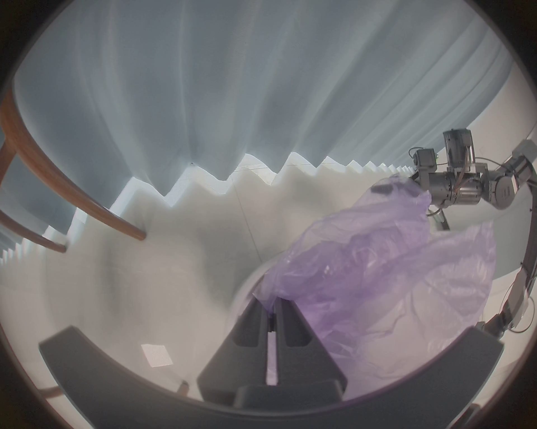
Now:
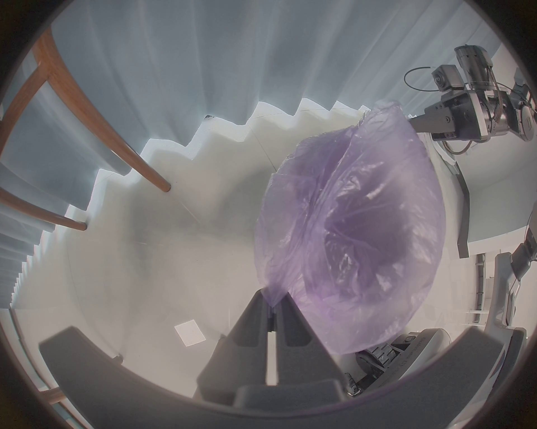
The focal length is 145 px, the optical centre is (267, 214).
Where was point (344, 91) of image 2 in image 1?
[336, 147]
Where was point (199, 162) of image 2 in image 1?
[176, 213]
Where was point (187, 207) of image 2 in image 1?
[158, 259]
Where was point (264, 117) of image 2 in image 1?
[249, 168]
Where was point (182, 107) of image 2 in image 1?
[163, 159]
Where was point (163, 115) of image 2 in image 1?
[143, 165]
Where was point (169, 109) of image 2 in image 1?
[147, 163]
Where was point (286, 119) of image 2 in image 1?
[271, 175]
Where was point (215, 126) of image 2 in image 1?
[198, 176]
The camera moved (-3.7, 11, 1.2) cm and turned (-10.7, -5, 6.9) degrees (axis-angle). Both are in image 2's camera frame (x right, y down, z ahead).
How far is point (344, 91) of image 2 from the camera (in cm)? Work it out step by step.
Match in image 1: (336, 147)
Lens distortion: too large to triangulate
Depth by eye ~ 49.3 cm
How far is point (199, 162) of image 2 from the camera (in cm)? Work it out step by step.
Match in image 1: (176, 213)
Lens distortion: too large to triangulate
Depth by eye ~ 40.2 cm
